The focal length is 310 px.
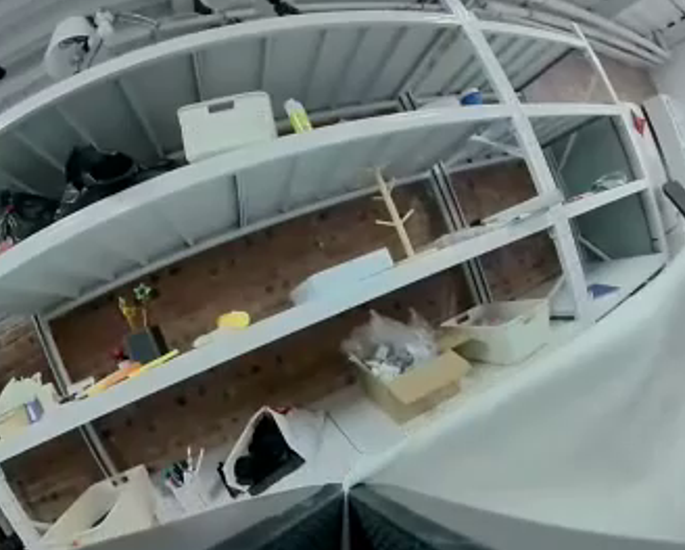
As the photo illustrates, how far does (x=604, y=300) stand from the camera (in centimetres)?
109.1

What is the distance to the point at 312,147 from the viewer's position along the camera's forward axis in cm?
80.0

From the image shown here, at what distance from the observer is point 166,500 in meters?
0.668

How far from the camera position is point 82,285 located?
99.2 cm

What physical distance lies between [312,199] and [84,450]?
148.8 cm

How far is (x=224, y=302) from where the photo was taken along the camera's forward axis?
1.286 metres

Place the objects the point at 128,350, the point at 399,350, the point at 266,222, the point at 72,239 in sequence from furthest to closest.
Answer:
1. the point at 266,222
2. the point at 399,350
3. the point at 128,350
4. the point at 72,239

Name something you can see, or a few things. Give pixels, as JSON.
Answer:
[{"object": "cloth", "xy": [612, 406]}]

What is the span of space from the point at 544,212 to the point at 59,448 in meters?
2.167

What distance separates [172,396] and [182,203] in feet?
2.710

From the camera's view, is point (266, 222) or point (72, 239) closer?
point (72, 239)

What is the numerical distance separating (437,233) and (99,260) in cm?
149.2

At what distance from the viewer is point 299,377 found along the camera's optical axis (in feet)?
4.371

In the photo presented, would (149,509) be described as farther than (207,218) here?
No

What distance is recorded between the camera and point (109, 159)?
62.7 cm

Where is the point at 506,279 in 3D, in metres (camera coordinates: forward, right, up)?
(1.736, 0.957, -0.002)

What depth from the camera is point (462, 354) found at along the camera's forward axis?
3.619 ft

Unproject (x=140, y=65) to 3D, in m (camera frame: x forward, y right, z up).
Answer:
(0.716, -0.533, 0.588)
